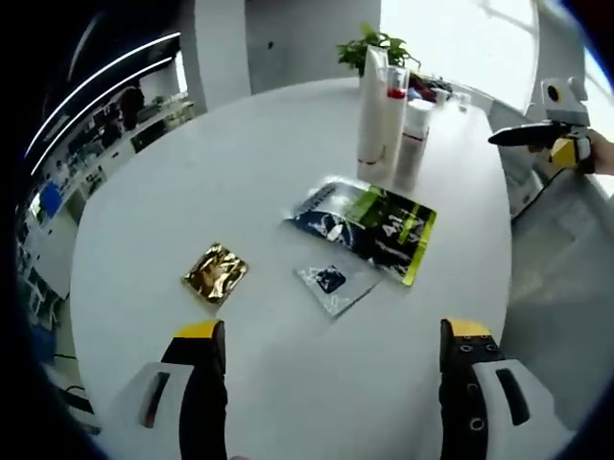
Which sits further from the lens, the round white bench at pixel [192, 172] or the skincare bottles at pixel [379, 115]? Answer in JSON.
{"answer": "round white bench"}

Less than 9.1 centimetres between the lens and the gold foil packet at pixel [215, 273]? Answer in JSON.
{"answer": false}

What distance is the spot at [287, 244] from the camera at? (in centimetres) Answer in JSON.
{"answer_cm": 20.9}

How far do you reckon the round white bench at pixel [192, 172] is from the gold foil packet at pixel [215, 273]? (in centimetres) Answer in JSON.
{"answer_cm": 26.5}

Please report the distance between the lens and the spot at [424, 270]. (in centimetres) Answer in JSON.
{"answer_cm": 18.6}

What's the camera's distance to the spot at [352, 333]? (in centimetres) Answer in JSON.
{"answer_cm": 15.1}

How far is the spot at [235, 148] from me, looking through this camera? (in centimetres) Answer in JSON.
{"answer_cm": 37.7}

